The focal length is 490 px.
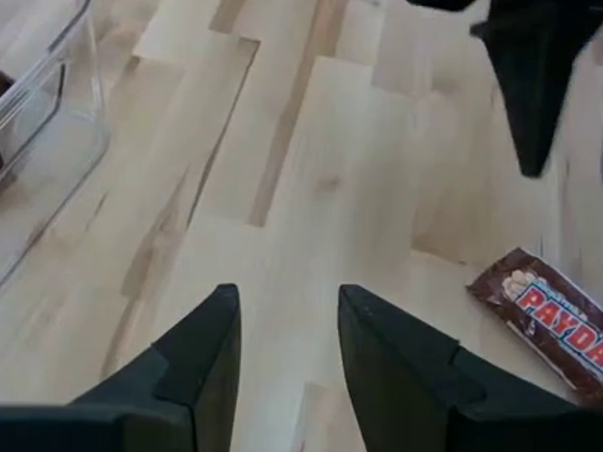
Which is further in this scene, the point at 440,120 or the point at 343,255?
the point at 440,120

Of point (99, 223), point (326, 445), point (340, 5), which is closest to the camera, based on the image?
point (326, 445)

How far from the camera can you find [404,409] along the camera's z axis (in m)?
0.07

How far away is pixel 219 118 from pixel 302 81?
70 mm

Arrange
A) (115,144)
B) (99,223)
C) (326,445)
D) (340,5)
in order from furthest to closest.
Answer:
1. (340,5)
2. (115,144)
3. (99,223)
4. (326,445)

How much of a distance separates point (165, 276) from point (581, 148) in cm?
29.5

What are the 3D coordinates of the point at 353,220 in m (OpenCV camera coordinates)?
(0.031, -0.003, 0.303)

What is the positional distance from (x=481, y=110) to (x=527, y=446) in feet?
1.14

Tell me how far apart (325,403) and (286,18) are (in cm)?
28.8

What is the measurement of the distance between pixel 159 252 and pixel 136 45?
0.17 meters

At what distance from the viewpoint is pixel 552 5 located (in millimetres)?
207

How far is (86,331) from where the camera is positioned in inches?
9.75

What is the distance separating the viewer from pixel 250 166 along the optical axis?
1.023 feet

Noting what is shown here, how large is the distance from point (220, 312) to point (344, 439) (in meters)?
0.18

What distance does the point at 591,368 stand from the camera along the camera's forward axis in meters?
0.26

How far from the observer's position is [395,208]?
312 mm

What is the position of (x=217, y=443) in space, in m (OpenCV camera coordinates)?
(-0.013, 0.034, 0.074)

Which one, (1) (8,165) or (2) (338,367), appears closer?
(2) (338,367)

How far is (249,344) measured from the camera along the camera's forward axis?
25.8cm

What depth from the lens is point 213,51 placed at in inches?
13.99

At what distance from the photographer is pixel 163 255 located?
0.901ft

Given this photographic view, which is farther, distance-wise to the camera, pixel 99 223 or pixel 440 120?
pixel 440 120

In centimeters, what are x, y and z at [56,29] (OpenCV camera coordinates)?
(-18.6, -15.0, 34.7)
